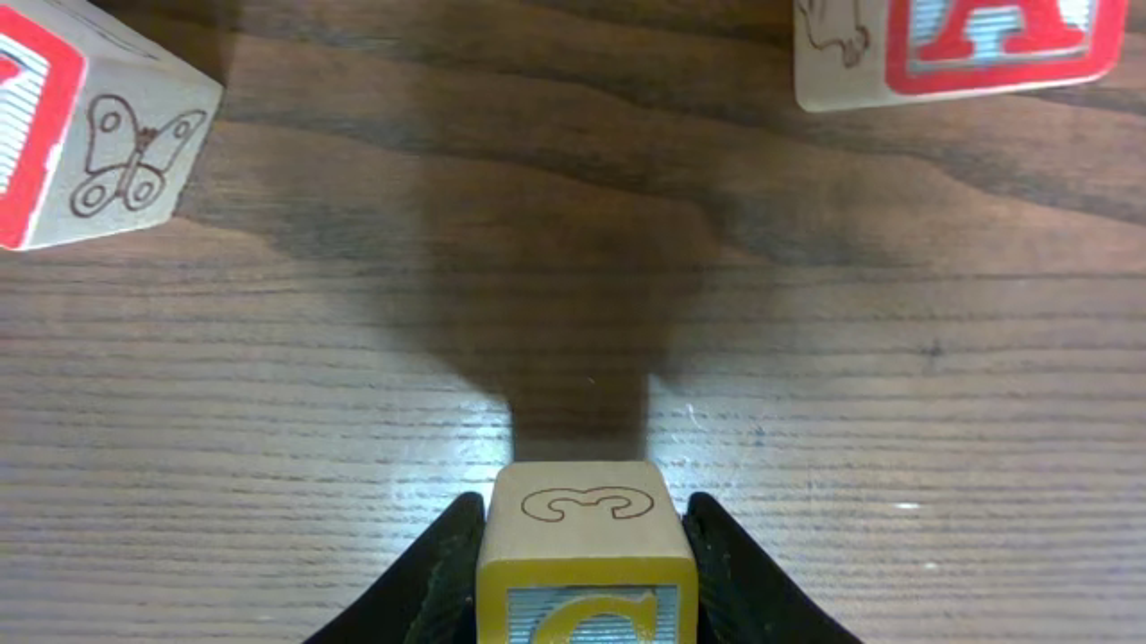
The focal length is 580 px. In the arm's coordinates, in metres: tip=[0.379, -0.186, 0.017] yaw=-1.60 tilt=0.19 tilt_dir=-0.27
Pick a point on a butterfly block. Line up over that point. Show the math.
Butterfly block: at (99, 133)
Going straight down, the gripper lands at: (571, 527)
Error right in the image ~ -0.064 m
Error up in the image ~ 0.061 m
Image right, in the arm's axes = (cos(yaw), sin(yaw)) = (cos(-1.60), sin(-1.60)) = (-0.029, -1.000)
Image up, in the arm's axes = (-sin(yaw), cos(yaw)) = (1.000, -0.029)
Move = error right * image right + error up * image up = -0.064 * (-0.029, -1.000) + 0.061 * (1.000, -0.029) = (0.063, 0.062) m
New position = tip + move = (0.379, -0.186) + (0.063, 0.062) = (0.442, -0.124) m
Length of the move = sqrt(0.063**2 + 0.062**2) = 0.088 m
Already lined up (within 0.02 m)? 0.088 >= 0.02, so no
